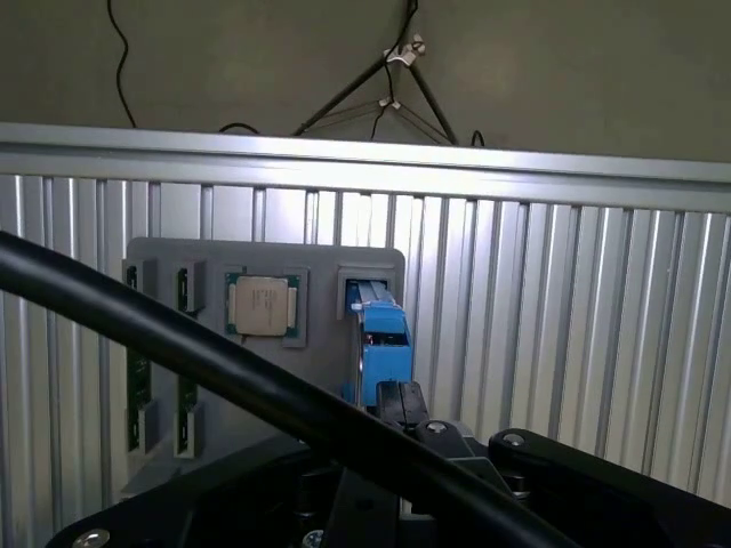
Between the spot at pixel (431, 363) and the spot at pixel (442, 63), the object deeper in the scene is the spot at pixel (442, 63).
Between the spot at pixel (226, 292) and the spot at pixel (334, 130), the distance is 84 cm.
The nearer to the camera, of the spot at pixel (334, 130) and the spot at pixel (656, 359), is the spot at pixel (656, 359).
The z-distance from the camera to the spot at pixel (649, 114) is 116 cm.
